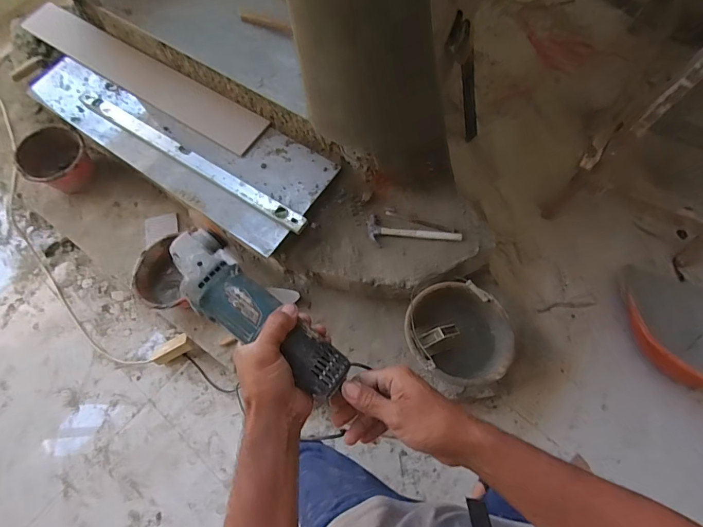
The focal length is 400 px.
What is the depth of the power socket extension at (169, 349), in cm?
145.6
